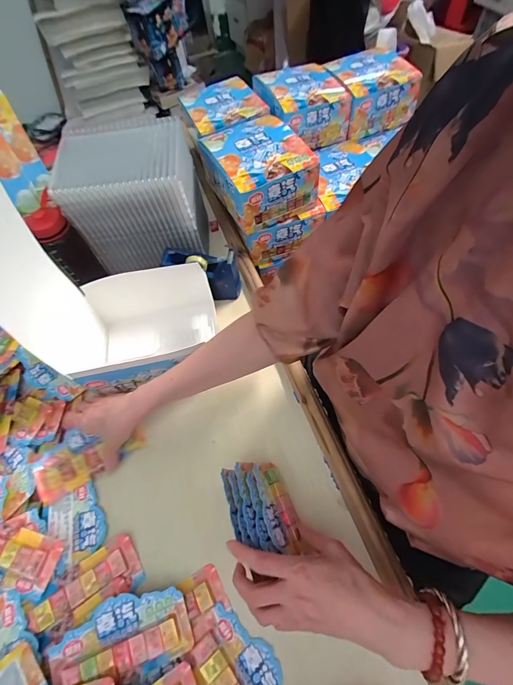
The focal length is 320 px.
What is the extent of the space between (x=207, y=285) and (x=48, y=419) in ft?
1.06

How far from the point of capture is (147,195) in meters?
0.49

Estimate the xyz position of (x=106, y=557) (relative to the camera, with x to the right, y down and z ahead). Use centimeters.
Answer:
(-18.6, 26.6, 39.9)

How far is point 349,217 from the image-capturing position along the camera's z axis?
26.3 cm

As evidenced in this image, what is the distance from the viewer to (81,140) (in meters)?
0.54

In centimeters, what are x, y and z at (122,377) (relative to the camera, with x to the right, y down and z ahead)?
(-19.5, 5.2, 46.9)

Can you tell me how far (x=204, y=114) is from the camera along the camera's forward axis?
0.66 metres

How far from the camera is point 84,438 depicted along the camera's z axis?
1.554 feet

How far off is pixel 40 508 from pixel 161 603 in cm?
20.5

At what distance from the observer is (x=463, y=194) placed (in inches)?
7.44

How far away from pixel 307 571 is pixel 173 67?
2.01 metres

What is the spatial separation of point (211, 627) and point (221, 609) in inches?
0.81

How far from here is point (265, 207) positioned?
560 mm

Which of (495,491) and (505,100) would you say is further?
(495,491)

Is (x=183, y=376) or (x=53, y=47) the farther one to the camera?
(x=53, y=47)

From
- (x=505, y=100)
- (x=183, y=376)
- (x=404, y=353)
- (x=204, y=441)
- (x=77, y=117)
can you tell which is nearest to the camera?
(x=505, y=100)

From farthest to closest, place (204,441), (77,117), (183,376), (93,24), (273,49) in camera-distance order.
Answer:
(273,49)
(77,117)
(93,24)
(204,441)
(183,376)

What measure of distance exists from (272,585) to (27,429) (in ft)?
1.33

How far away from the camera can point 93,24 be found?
1.41 meters

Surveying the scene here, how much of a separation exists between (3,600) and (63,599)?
0.07 metres

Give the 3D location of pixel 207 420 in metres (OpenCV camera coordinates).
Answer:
(-0.074, 0.119, 0.490)

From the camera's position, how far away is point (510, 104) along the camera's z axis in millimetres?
155

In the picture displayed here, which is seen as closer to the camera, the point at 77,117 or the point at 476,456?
the point at 476,456
